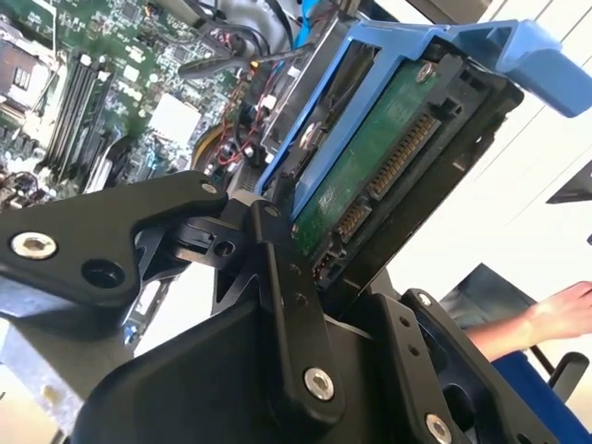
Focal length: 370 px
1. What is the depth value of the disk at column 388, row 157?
0.100 m, roughly.
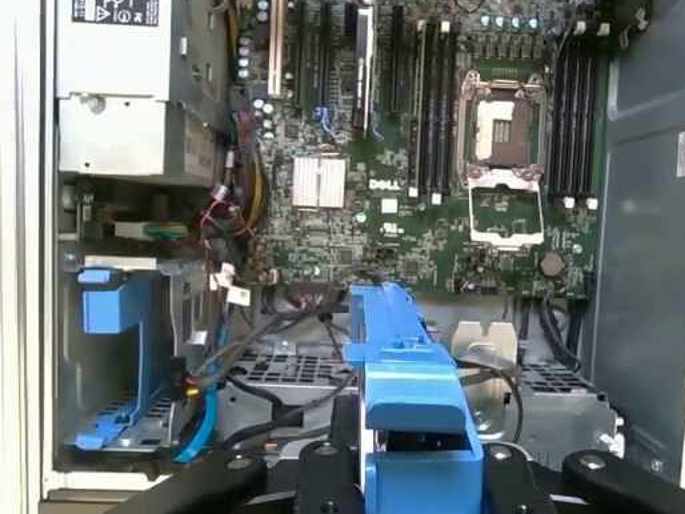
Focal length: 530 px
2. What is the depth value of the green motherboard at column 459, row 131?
0.460 m, roughly.
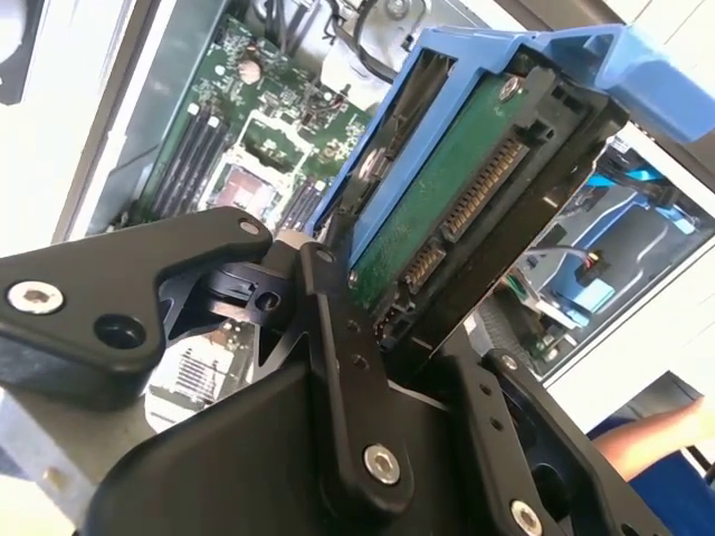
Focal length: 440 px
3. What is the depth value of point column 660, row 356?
0.619 m, roughly.
